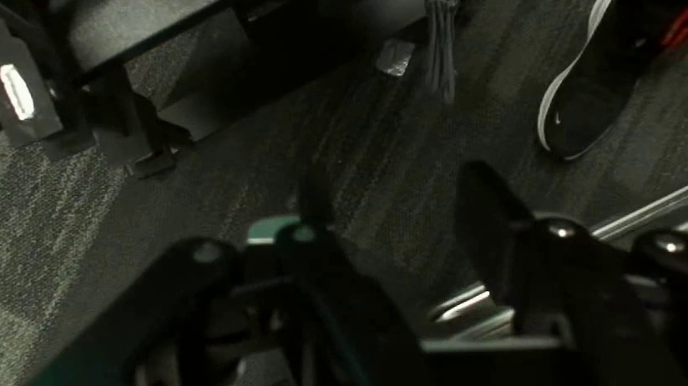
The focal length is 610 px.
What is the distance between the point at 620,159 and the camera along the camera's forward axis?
44.48 inches

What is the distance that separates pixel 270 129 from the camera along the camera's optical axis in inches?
44.53

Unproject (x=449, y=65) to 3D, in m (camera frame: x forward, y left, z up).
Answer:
(1.086, -0.185, 0.225)

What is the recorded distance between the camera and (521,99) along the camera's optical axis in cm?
113.1

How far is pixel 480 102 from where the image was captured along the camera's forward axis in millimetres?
1131

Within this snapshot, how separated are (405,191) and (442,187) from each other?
6.8cm

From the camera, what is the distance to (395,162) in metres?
1.128

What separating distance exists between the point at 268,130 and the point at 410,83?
27.5 centimetres

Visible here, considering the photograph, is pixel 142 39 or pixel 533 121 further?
pixel 533 121

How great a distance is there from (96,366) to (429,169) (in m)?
1.061

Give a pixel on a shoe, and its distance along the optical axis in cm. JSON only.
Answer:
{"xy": [597, 82], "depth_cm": 109.6}

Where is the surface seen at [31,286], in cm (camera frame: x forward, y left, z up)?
(113.7, 59.4, -17.8)

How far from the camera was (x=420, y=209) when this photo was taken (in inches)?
44.30

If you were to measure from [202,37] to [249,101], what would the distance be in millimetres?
151

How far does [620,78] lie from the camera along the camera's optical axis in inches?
43.18

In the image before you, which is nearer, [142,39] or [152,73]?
[142,39]

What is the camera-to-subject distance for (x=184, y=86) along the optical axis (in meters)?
1.100
